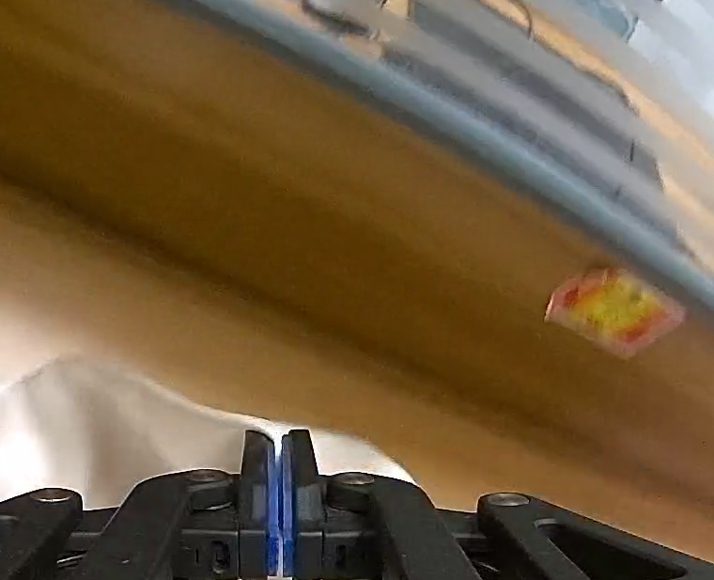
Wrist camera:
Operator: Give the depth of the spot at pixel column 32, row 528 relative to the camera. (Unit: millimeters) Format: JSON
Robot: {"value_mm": 79}
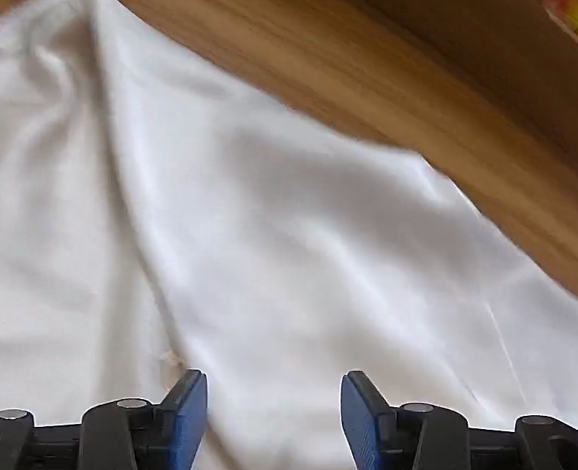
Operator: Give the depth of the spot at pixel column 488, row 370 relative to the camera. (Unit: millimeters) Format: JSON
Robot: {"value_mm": 251}
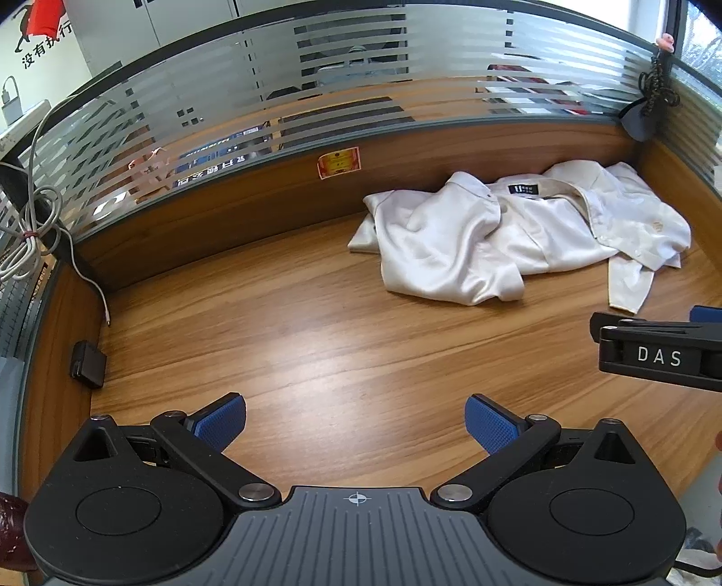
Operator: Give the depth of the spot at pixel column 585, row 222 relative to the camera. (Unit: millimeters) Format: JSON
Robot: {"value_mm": 417}
